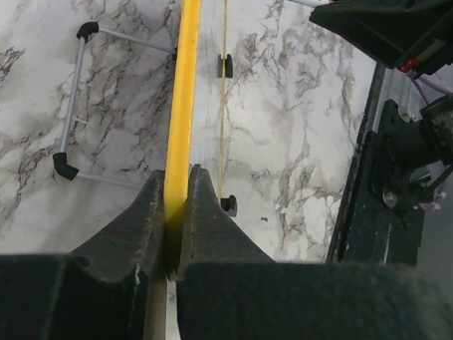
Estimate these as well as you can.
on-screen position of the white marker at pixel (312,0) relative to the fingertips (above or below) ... above
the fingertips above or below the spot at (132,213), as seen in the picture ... above
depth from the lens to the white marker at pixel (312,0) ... 14in
